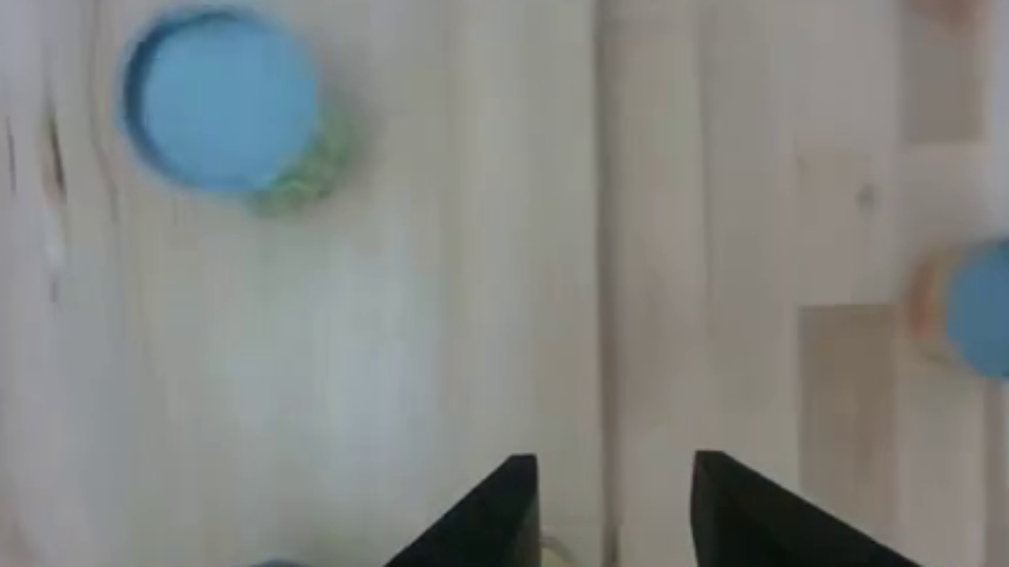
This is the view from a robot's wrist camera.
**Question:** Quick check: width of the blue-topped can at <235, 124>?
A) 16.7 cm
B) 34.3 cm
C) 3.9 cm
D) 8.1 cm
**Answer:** D

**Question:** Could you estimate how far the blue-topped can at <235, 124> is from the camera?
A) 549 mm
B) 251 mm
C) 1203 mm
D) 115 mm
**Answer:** B

